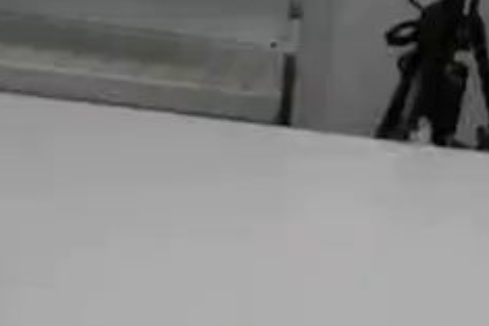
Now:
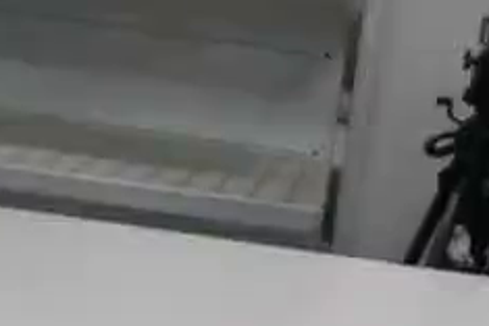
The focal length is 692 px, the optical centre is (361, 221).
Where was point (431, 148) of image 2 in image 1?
[392, 38]
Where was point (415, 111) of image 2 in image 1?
[375, 1]
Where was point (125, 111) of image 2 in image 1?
[71, 2]
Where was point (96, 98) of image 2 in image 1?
out of view
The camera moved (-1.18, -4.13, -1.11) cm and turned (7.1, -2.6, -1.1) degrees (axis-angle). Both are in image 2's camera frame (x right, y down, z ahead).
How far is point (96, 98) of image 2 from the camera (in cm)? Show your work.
Same point in image 1: out of view, so can't triangulate
Depth by eye ≈ 140.8 cm
